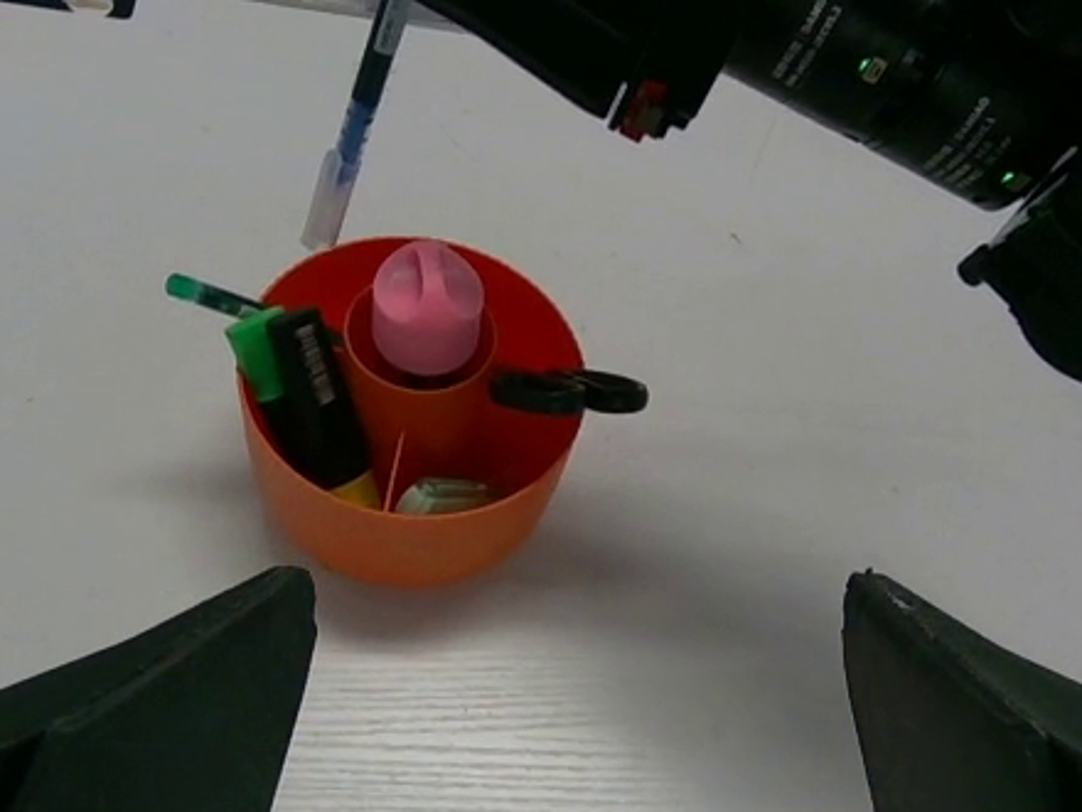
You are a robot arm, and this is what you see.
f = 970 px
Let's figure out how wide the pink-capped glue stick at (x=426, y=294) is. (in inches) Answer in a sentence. Side to side, the width of the pink-capped glue stick at (x=426, y=294) is about 1.6 inches.
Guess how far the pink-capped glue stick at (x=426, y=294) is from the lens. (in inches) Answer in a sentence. The pink-capped glue stick at (x=426, y=294) appears at a camera distance of 14.3 inches.
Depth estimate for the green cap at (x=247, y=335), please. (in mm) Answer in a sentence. Relative to the camera, the green cap at (x=247, y=335) sits at a depth of 386 millimetres.
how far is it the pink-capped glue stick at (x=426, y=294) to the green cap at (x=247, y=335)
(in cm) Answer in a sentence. The 3D distance between the pink-capped glue stick at (x=426, y=294) and the green cap at (x=247, y=335) comes to 8.1 centimetres.
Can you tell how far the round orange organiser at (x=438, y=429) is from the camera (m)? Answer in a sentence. Seen from the camera, the round orange organiser at (x=438, y=429) lies at a depth of 0.404 metres.
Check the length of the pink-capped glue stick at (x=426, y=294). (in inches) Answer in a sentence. The true length of the pink-capped glue stick at (x=426, y=294), not its pixel size, is 2.3 inches.
